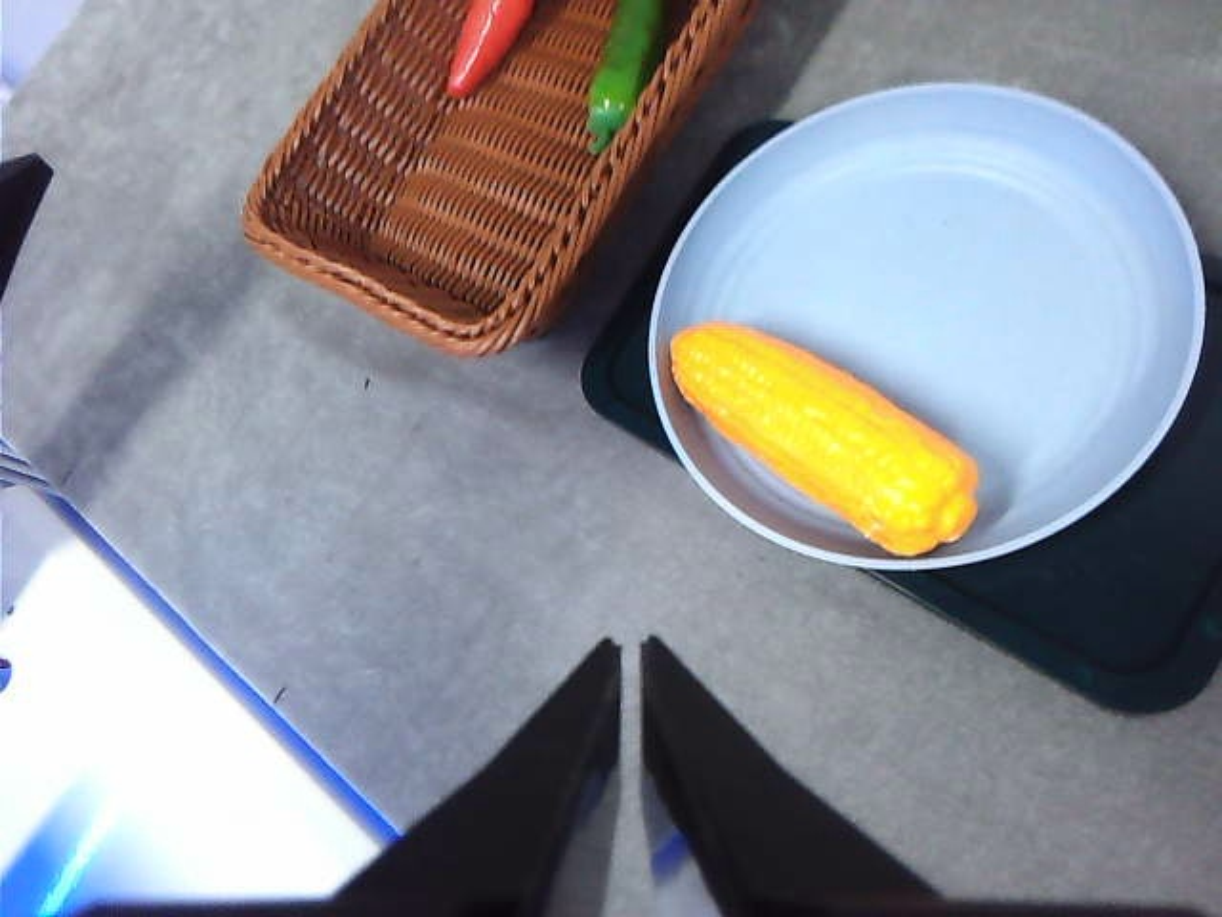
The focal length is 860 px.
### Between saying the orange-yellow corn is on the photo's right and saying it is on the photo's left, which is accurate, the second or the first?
The first

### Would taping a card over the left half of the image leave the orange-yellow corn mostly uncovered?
Yes

